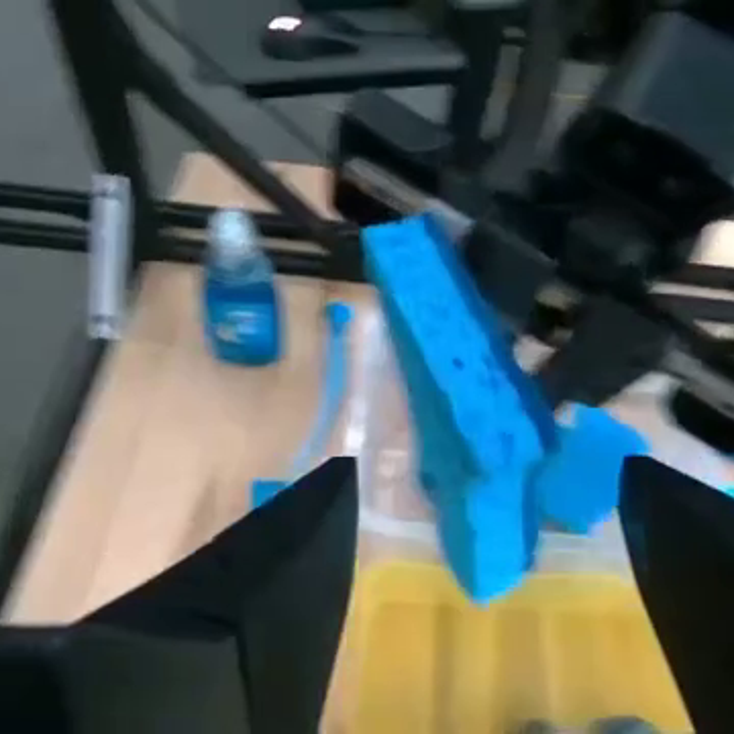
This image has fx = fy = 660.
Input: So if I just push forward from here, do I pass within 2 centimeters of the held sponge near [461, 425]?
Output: Yes
